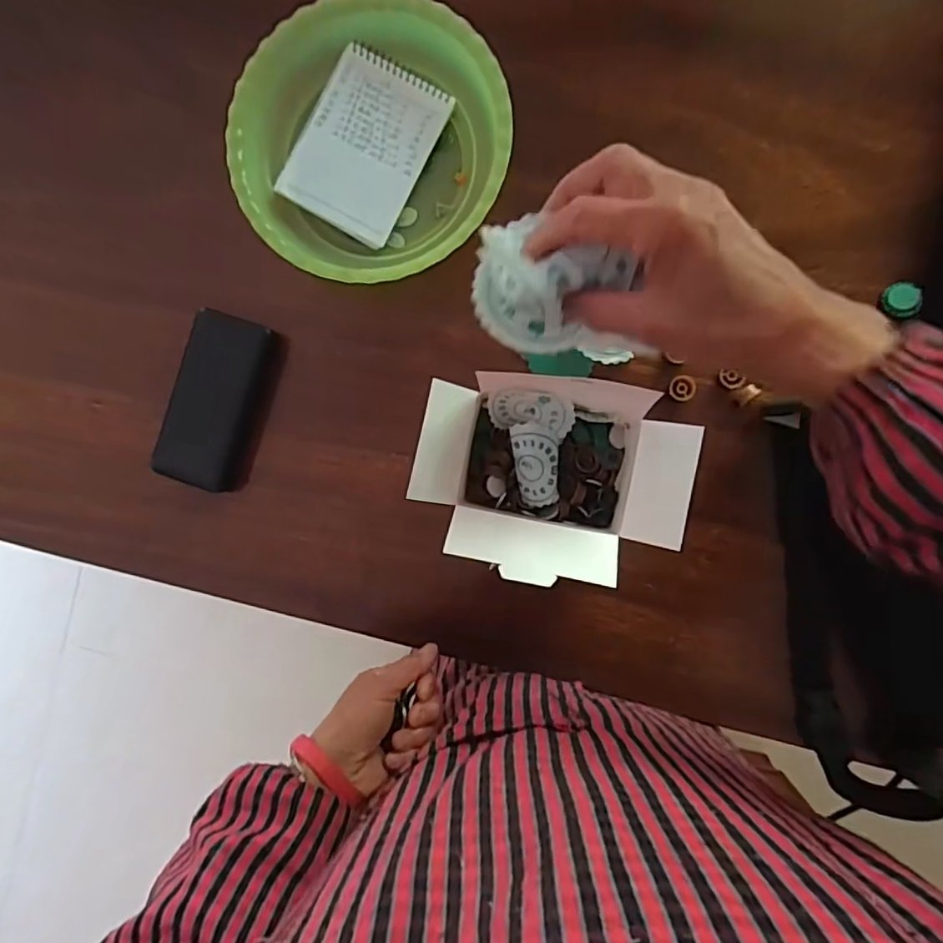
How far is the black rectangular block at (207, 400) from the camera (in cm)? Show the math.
Opposite edges: (242, 319), (191, 486)
Physical span ≈ 16.0 cm
Apparent span = √((242 − 191)² + (486 − 319)²) = 175 px
Focal length ≈ 600 px
Depth = focal length × physical span ÷ apparent span = 600 × 16.0 ÷ 175 = 54.9 cm
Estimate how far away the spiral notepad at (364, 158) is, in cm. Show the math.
Opposite edges: (407, 70), (327, 223)
Physical span ≈ 15.2 cm
Apparent span = √((407 − 327)² + (223 − 70)²) = 173 px
Depth = focal length × physical span ÷ apparent span = 600 × 15.2 ÷ 173 = 52.7 cm
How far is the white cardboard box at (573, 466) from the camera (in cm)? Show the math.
Opposite edges: (409, 479), (694, 479)
Physical span ≈ 23.2 cm
Apparent span = 694 − 409 = 285 px
Depth = focal length × physical span ÷ apparent span = 600 × 23.2 ÷ 285 = 48.8 cm
